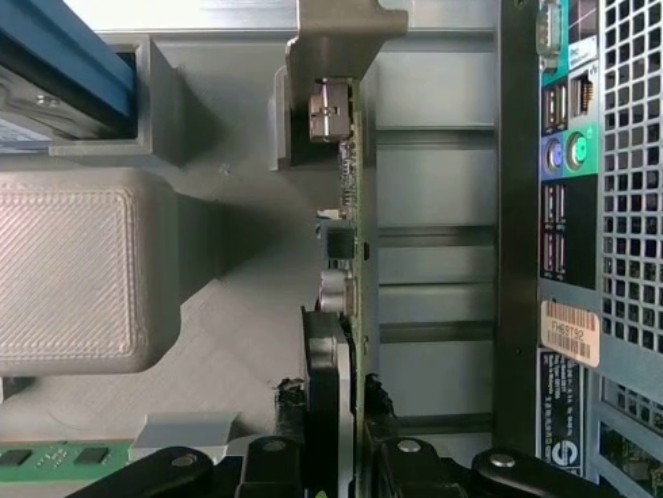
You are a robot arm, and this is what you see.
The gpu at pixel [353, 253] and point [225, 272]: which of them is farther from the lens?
point [225, 272]

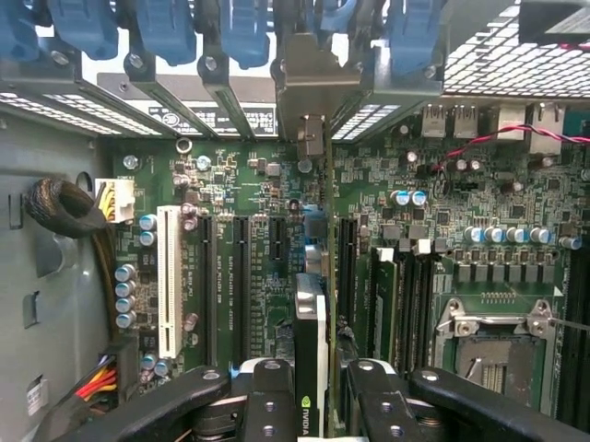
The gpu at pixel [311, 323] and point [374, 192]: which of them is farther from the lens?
point [374, 192]

